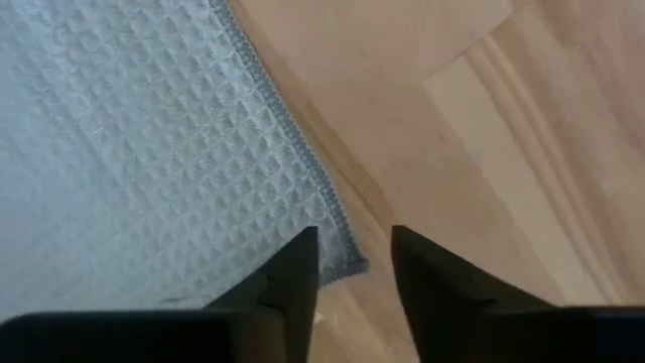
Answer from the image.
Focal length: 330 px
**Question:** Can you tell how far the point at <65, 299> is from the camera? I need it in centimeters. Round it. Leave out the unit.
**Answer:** 15

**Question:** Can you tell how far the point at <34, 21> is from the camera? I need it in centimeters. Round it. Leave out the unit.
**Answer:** 12

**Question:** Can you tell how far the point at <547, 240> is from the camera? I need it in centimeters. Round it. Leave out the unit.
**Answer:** 12

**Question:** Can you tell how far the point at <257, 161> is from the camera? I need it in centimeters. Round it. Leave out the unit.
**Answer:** 12

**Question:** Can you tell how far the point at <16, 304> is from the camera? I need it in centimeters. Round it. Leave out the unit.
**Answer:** 15

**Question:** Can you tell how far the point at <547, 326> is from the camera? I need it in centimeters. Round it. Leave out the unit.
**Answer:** 4

